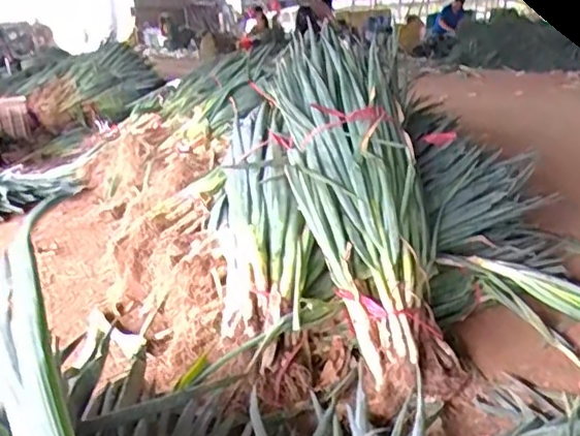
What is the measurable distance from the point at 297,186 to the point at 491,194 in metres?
0.505

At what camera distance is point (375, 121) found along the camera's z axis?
1.389m

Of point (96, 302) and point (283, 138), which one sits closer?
point (283, 138)

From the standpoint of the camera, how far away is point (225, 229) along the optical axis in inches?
58.88

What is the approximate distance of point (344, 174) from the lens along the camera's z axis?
4.469ft

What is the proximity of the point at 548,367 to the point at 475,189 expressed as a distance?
1.514 feet

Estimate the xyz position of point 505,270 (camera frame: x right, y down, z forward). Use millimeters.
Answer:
(521, 126, 1487)

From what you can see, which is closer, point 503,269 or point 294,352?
point 294,352

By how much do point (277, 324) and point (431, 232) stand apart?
436mm

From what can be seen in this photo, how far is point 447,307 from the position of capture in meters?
1.458

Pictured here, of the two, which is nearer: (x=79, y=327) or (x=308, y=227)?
(x=308, y=227)

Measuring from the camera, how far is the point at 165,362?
4.754 feet

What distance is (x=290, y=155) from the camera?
1442 mm

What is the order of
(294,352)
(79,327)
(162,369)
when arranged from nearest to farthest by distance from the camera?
(294,352)
(162,369)
(79,327)

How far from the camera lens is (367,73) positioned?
146.1 centimetres

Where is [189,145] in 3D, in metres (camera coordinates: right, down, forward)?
(-0.369, -0.267, 2.253)

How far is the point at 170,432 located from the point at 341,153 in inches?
27.10

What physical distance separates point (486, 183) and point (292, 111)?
20.68 inches

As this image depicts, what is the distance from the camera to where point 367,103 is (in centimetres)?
141.6

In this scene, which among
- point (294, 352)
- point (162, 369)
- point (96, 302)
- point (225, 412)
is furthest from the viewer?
point (96, 302)

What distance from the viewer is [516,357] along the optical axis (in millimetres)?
1344

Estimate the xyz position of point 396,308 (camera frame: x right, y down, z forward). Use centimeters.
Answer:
(22.6, 19.1, 130.0)

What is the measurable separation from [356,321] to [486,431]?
0.328 m
